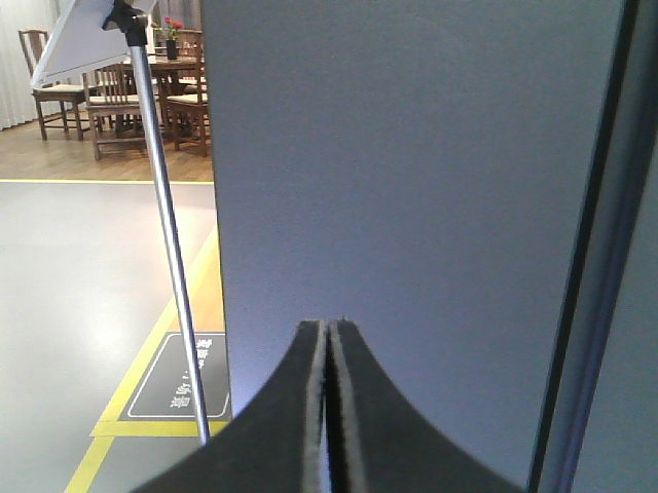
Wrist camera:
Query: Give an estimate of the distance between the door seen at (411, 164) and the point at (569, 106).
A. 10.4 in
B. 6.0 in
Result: B.
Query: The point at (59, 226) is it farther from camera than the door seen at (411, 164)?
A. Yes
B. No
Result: A.
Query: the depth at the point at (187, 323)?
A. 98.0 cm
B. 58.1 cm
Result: A.
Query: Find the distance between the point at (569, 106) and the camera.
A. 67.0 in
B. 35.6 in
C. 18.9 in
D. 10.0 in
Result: C.
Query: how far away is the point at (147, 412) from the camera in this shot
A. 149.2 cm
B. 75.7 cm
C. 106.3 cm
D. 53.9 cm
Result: A.
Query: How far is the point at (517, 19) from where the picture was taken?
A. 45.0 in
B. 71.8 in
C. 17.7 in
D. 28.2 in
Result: C.
